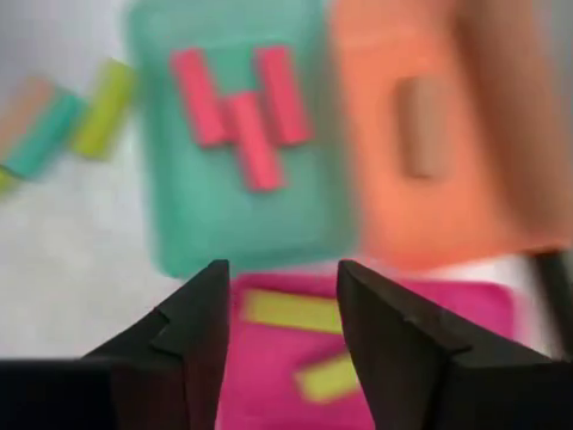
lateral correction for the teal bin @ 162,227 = left
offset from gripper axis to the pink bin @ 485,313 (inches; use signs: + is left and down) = (-5.8, 3.7)
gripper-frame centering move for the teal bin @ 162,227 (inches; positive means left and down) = (2.7, 2.1)
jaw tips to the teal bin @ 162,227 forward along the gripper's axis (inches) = 6.6
